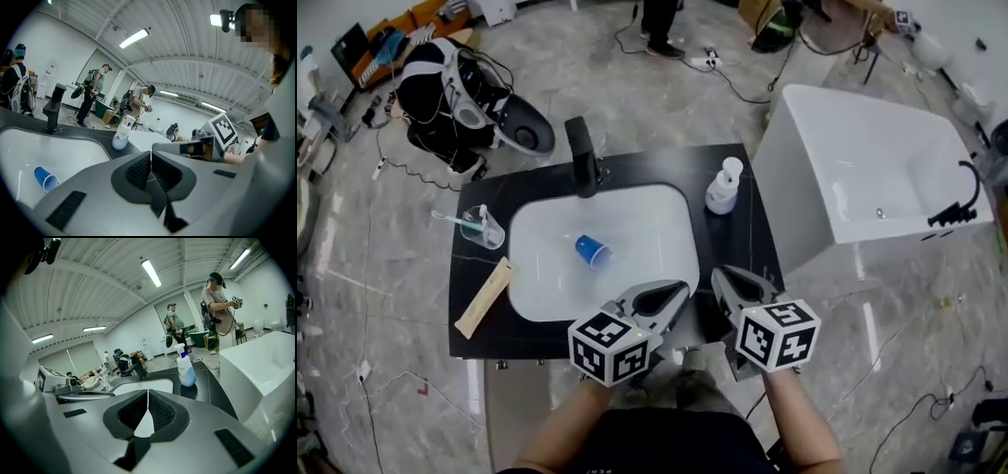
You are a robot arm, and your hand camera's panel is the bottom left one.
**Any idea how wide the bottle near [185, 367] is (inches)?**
1.9 in

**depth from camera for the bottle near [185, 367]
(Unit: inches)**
8.7 in

